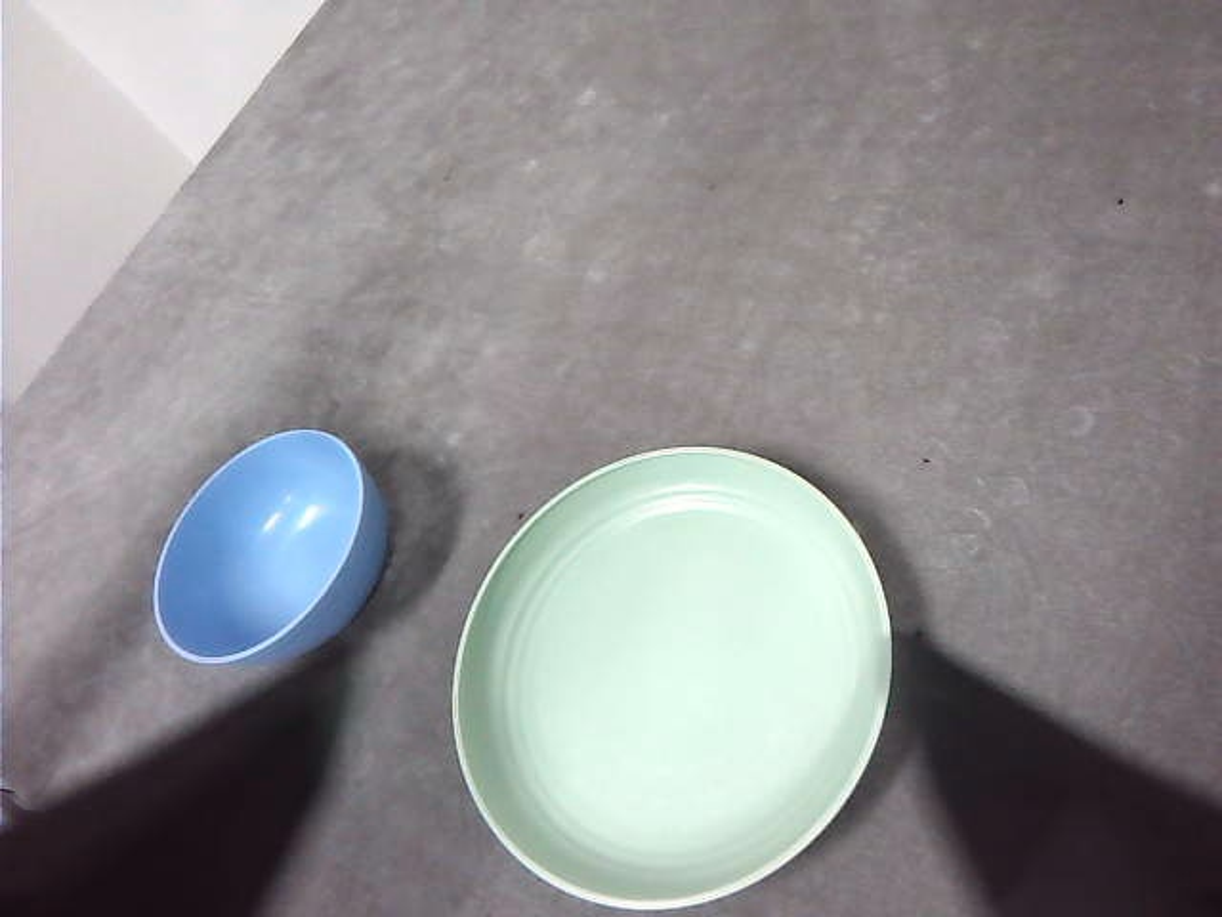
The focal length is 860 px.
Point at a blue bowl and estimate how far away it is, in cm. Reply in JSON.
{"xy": [273, 554], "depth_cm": 50.8}
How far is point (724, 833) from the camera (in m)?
0.340
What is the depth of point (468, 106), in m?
0.695
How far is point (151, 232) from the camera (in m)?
0.799
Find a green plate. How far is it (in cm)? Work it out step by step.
Position in the image: (673, 673)
Endpoints: (483, 583), (860, 772)
Apparent span = √((860 − 483)² + (772 − 583)²) = 422 px
Real span ≈ 18.9 cm
Distance = focal length × real span ÷ apparent span = 860 × 18.9 ÷ 422 = 38.5 cm
